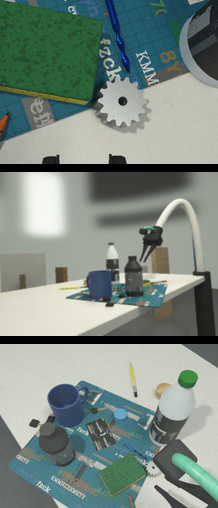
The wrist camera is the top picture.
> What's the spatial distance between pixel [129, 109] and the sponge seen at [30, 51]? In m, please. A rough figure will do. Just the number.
0.08
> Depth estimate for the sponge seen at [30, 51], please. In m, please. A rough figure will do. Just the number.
0.22
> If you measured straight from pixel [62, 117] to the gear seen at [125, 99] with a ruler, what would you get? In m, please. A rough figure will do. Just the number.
0.05
